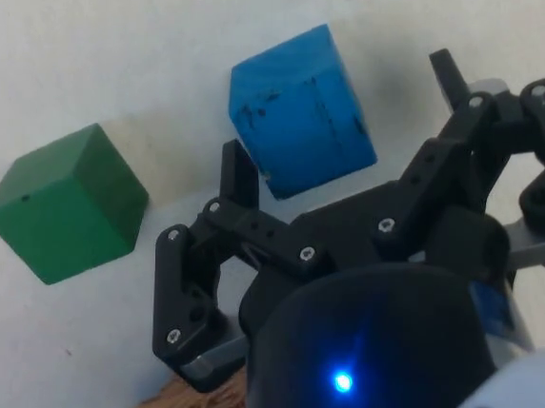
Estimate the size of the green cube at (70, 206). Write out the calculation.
Actual span ≈ 6.7 cm
Opposite edges: (12, 248), (128, 167)
Span in the image = √((128 − 12)² + (248 − 167)²) = 141 px
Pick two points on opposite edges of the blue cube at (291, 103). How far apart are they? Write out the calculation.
Actual span ≈ 6.7 cm
Opposite edges: (270, 50), (323, 183)
Span in the image = √((323 − 270)² + (183 − 50)²) = 143 px
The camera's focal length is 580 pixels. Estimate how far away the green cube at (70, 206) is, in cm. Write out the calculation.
Distance = focal length × actual span / span in the image = 580 × 6.7 / 141 = 27.6 cm
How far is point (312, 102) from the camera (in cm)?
23.4
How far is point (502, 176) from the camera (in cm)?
31.6
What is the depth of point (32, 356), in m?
0.385
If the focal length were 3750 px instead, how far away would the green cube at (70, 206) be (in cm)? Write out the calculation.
Distance = focal length × actual span / span in the image = 3750 × 6.7 / 141 = 178.2 cm
